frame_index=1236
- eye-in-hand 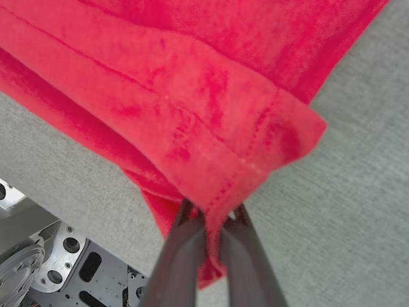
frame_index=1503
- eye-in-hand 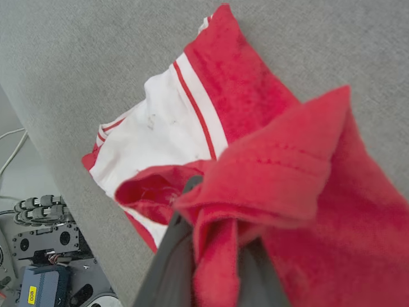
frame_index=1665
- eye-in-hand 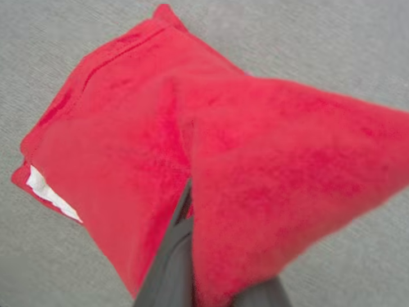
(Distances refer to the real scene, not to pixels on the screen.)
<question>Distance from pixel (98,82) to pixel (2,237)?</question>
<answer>About 0.15 m apart.</answer>
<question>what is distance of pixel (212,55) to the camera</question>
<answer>It's about 0.23 m away.</answer>
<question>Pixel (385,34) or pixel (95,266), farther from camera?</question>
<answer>pixel (385,34)</answer>
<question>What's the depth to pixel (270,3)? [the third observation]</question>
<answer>Around 0.26 m.</answer>
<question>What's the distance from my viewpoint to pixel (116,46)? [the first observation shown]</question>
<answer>Looks like 0.11 m.</answer>
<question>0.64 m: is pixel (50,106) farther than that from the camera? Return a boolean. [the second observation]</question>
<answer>false</answer>
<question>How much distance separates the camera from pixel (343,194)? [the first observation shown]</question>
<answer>Approximately 0.11 m.</answer>
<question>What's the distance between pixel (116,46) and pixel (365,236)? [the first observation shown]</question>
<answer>Close to 0.13 m.</answer>
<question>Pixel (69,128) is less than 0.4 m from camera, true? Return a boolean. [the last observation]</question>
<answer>true</answer>
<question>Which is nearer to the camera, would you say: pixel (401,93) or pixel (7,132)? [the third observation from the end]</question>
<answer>Going with pixel (401,93).</answer>
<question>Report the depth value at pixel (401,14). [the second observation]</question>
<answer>0.19 m, roughly.</answer>
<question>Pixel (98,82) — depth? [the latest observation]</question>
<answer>About 0.22 m from the camera.</answer>
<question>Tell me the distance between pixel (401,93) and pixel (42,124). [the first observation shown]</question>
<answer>approx 0.16 m</answer>
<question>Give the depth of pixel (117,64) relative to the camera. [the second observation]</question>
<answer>0.28 m or so.</answer>
